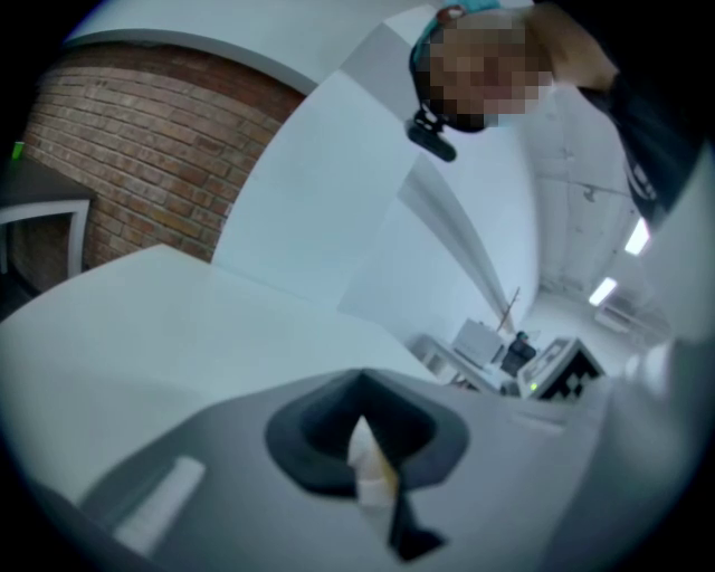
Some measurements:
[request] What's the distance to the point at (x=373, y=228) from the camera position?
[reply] 0.529 m
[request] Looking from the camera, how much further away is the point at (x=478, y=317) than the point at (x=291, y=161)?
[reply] 1.315 m
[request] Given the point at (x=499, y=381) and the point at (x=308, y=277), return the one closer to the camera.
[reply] the point at (x=308, y=277)
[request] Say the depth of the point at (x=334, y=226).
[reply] 0.474 m
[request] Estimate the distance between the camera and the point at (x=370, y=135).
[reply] 0.412 m
